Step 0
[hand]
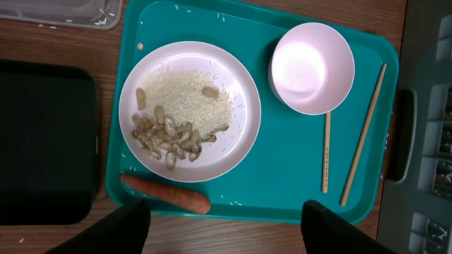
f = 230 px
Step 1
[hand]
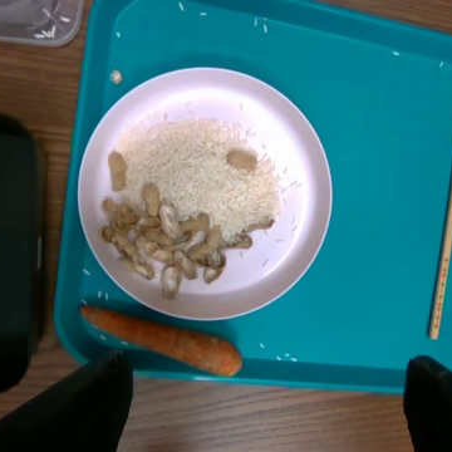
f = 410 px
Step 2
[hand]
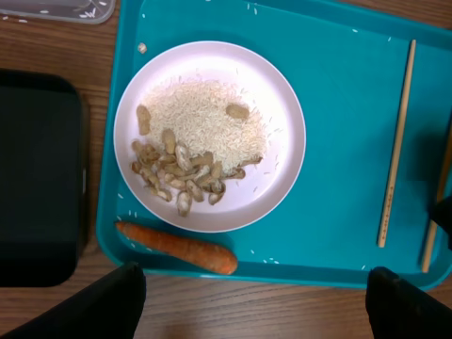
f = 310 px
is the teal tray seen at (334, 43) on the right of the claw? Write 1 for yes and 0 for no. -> 1
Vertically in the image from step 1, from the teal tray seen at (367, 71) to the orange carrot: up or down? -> Down.
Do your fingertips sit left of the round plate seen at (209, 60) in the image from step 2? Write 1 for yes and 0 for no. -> 0
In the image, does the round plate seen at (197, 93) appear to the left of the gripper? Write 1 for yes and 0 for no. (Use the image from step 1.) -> 1
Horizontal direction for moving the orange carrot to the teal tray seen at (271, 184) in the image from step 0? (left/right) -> Right.
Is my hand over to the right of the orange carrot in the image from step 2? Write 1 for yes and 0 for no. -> 1
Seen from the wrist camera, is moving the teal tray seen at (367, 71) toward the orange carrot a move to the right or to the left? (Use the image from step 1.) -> Left.
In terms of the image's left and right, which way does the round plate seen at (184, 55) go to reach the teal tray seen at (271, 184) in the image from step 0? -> Right.
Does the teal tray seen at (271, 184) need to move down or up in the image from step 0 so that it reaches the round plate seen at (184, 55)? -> Up.
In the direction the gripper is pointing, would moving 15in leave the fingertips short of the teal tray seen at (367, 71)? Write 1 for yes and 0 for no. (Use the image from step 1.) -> 0
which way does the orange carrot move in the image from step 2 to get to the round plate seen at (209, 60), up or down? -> Up.
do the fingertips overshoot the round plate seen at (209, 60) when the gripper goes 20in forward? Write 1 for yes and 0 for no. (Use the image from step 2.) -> 1
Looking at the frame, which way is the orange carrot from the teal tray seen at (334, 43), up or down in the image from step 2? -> Down.
